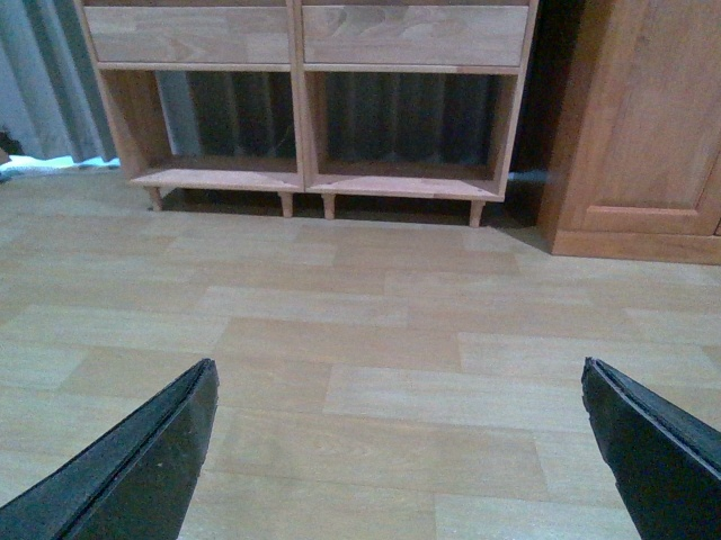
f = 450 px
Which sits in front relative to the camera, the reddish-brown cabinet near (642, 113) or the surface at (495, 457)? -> the surface at (495, 457)
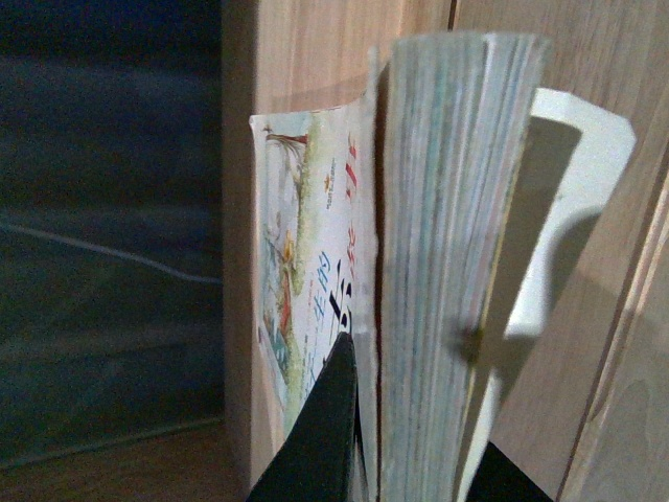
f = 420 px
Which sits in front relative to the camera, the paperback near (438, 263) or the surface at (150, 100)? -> the paperback near (438, 263)
